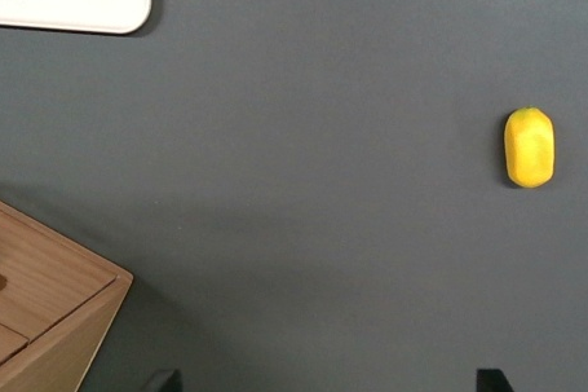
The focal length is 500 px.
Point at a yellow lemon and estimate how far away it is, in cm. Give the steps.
Pixel: (527, 146)
Endpoints: (529, 108), (529, 188)
Span in pixels = 188 - 108 = 80 px
True span ≈ 8.1 cm
Distance from the camera = focal length * true span / span in pixels = 500 * 8.1 / 80 = 50.6 cm
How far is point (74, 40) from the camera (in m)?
0.521
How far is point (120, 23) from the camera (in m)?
0.511
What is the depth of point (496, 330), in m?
0.596
